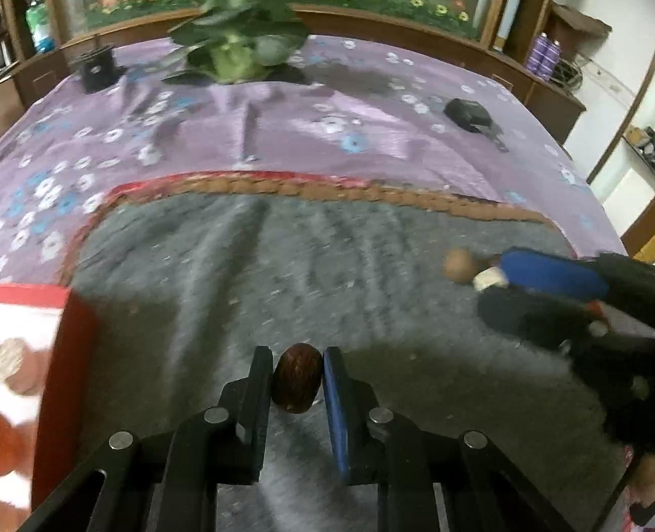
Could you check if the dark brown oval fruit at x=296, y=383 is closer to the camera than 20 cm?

Yes.

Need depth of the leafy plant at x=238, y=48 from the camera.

Roughly 26 cm.

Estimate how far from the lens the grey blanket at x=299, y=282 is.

Roughly 17 cm.

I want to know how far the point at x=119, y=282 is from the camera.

Roughly 15 cm.

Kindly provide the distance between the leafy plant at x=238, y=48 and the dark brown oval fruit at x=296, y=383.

Roughly 33 cm.

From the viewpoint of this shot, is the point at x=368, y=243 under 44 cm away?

Yes.

